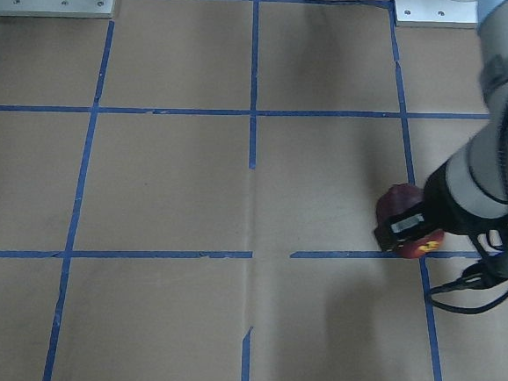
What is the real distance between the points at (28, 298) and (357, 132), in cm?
52.5
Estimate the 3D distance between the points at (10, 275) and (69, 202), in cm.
12.4
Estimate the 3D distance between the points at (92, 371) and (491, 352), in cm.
51.2
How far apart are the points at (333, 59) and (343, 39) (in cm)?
4.5
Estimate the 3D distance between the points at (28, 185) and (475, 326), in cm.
66.1
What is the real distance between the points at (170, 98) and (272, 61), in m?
0.179
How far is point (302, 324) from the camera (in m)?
0.807
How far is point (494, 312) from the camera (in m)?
0.827
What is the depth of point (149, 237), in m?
0.860
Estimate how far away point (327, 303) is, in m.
0.821
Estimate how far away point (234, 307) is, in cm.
81.2
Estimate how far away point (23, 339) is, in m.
0.782
